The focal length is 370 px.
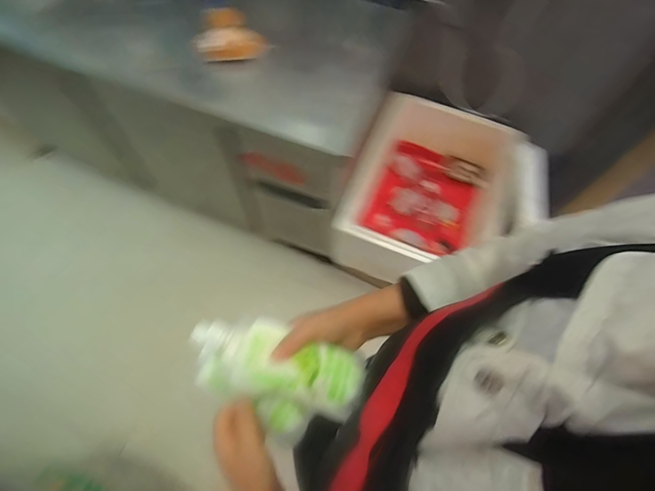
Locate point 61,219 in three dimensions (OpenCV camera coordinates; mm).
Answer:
(-1432, -141, 2008)

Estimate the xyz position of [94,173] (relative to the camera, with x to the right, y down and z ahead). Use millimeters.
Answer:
(-1262, -392, 2023)

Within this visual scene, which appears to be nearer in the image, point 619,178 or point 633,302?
point 633,302

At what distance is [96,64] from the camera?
1424 millimetres

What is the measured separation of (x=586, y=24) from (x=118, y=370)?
8.113 ft

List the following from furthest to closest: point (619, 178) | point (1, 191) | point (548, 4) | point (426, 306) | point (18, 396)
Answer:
point (1, 191)
point (18, 396)
point (619, 178)
point (548, 4)
point (426, 306)

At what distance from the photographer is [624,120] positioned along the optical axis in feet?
4.350

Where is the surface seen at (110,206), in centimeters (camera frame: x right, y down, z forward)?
(-120.9, -21.7, 208.2)

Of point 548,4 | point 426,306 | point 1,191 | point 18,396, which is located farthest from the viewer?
point 1,191

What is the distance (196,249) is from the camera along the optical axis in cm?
223.8

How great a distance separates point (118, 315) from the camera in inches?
81.86

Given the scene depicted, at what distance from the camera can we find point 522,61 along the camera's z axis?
1241mm

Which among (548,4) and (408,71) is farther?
(408,71)

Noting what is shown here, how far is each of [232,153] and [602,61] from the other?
3.911ft

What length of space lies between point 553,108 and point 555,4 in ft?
1.483

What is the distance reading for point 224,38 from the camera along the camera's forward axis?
3.156 feet

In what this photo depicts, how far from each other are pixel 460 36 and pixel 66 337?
2246mm

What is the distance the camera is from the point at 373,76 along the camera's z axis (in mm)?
1418

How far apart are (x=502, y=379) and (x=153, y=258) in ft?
7.495

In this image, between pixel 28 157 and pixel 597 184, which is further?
pixel 28 157

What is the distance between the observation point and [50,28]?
135.1 cm

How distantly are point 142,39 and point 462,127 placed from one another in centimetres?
124.1

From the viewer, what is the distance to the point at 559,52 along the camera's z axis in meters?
1.196
